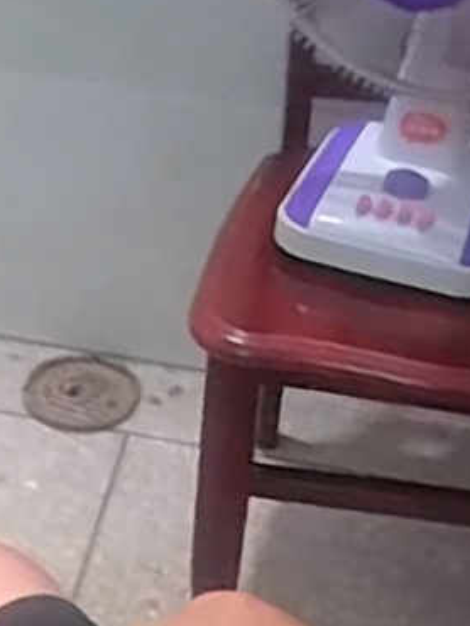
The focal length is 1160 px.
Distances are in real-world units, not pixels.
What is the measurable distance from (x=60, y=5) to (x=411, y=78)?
62.4 centimetres

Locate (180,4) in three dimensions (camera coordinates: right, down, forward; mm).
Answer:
(-66, -369, 1383)

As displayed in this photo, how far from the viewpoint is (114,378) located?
1531 millimetres

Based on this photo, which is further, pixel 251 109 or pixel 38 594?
pixel 251 109

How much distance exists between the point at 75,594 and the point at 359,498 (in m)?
0.414

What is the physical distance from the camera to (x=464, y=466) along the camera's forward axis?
150.3 centimetres

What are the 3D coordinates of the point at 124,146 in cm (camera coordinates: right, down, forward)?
(-14.5, -21.8, 151.6)

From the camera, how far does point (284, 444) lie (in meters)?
1.508

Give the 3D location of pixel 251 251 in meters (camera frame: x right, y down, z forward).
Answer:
(0.014, -0.053, 1.004)

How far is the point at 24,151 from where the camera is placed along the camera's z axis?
62.26 inches

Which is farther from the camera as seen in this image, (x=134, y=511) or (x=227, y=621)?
(x=134, y=511)

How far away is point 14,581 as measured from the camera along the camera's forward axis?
0.625 metres

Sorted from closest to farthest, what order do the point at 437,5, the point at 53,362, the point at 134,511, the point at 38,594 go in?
the point at 38,594 → the point at 437,5 → the point at 134,511 → the point at 53,362

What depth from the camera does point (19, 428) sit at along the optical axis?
1.468 meters

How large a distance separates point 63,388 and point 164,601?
0.373 meters

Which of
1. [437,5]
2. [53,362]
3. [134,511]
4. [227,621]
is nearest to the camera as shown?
[227,621]

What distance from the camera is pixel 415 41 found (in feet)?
2.996

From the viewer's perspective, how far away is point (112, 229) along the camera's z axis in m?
1.622

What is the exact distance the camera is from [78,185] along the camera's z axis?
159.1 centimetres

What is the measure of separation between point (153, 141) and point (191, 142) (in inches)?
2.06

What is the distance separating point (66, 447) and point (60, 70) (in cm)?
47.9

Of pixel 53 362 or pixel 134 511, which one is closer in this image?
pixel 134 511

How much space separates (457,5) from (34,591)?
21.54 inches
